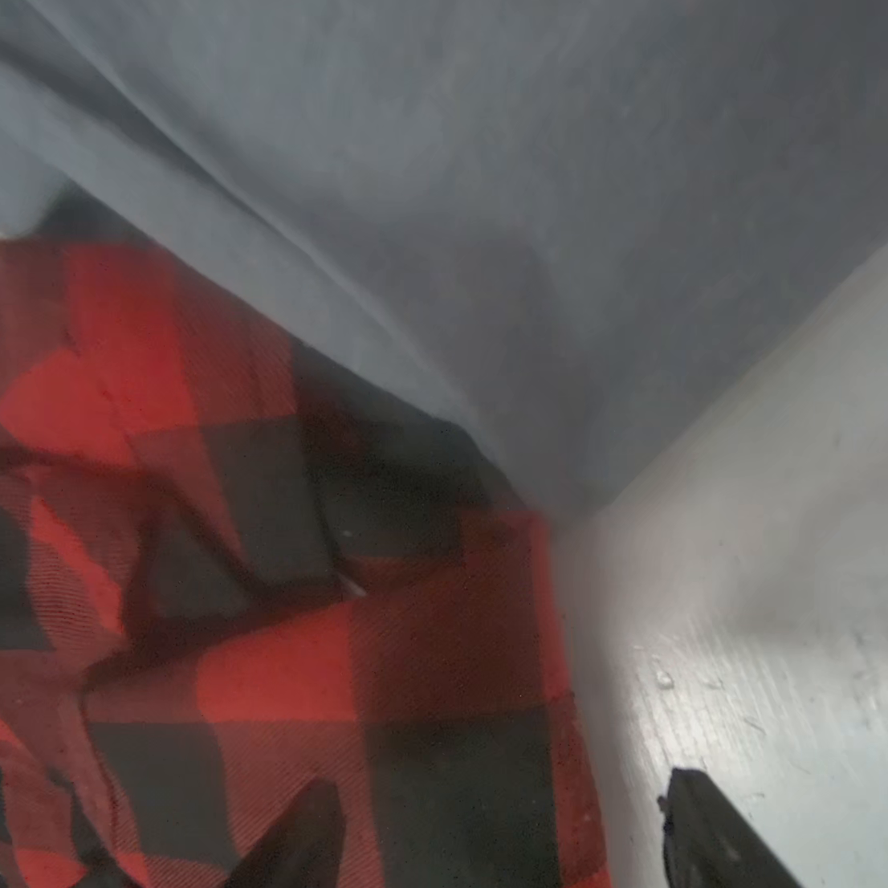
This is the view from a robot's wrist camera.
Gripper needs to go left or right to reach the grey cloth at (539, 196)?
right
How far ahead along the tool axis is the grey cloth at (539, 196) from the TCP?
3.7 cm
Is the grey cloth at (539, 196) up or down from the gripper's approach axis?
up
